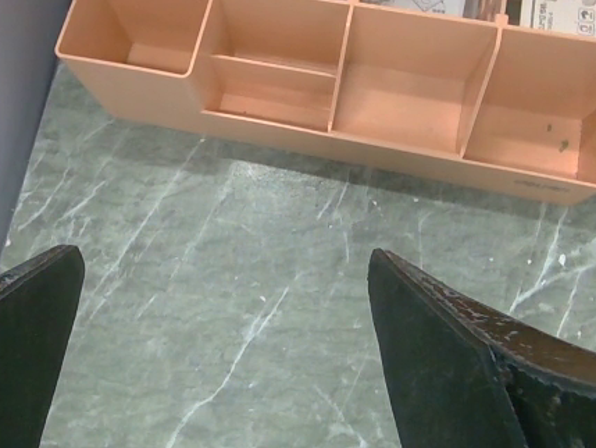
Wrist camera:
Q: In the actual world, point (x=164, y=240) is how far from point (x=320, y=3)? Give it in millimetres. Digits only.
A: 180
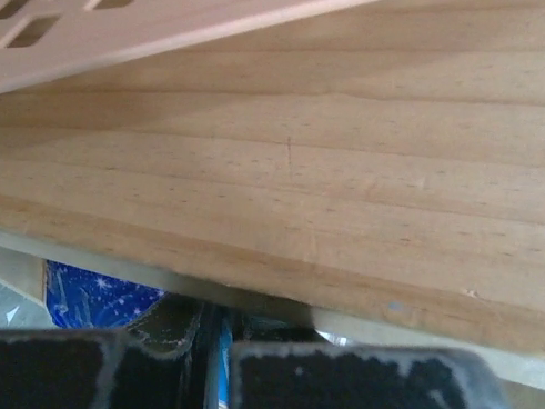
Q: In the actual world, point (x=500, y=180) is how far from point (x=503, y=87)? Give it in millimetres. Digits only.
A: 21
